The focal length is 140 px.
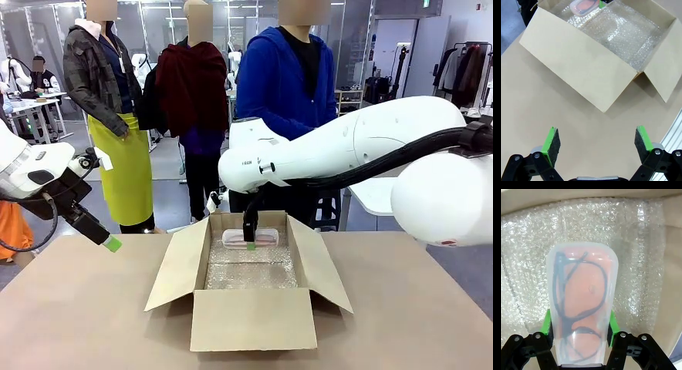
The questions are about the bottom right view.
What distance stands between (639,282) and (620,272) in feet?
0.124

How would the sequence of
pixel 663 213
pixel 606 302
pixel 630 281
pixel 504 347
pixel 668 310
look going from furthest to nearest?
pixel 630 281
pixel 668 310
pixel 663 213
pixel 606 302
pixel 504 347

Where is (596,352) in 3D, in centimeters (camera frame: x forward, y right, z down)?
(12.6, 0.5, 7.4)

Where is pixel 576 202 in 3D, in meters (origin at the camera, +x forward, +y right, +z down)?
(0.149, -0.019, -0.095)

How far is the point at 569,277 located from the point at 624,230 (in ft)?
0.359

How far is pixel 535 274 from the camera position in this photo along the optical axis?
181 millimetres

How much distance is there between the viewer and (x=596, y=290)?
11.1 cm

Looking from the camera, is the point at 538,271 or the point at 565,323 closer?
the point at 565,323

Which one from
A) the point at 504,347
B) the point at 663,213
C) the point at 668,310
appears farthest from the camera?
the point at 668,310

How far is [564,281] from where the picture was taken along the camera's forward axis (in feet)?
0.354

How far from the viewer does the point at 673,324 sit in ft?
0.508

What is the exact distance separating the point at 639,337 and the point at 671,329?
0.334 ft

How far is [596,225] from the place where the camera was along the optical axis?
0.539ft

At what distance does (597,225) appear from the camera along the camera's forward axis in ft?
0.539

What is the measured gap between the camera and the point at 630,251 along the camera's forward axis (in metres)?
0.185

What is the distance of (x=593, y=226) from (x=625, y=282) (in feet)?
0.310

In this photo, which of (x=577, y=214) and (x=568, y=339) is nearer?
(x=568, y=339)

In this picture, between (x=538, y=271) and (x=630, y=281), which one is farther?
(x=630, y=281)

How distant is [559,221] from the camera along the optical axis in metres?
0.156

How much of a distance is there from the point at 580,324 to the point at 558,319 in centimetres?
2.0

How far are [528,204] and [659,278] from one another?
19.8 cm

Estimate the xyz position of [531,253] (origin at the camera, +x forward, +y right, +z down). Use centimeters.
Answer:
(16.8, -8.0, -3.5)

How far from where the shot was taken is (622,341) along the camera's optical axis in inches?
3.60
